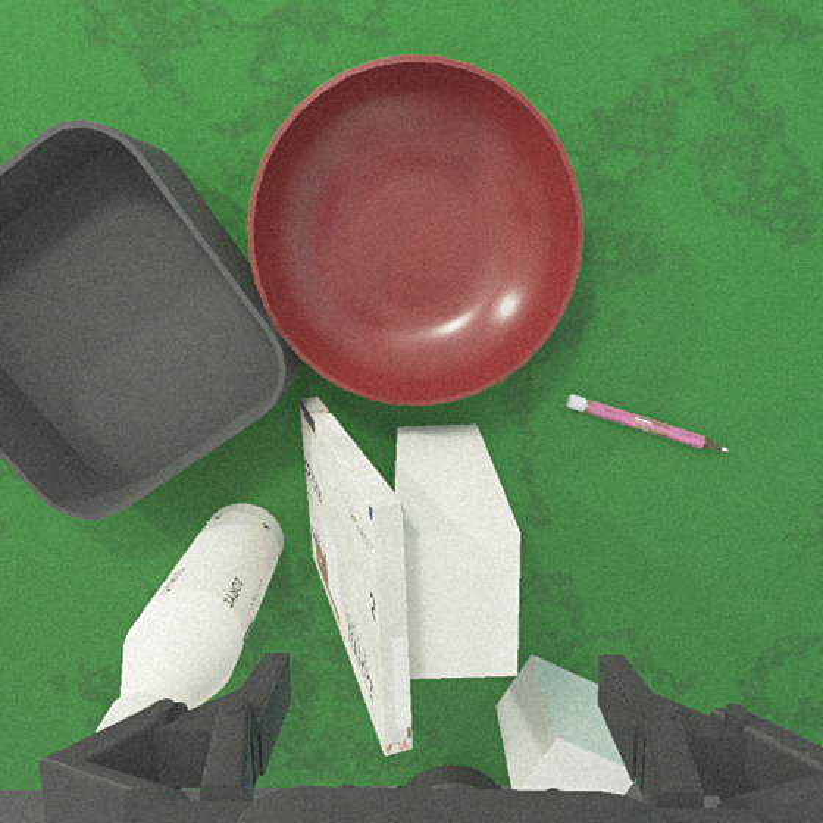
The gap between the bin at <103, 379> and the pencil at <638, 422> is 17.7cm.
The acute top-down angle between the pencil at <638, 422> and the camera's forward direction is 70 degrees.
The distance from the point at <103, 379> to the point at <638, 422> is 35.2cm.
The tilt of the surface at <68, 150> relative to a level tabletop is 90 degrees.
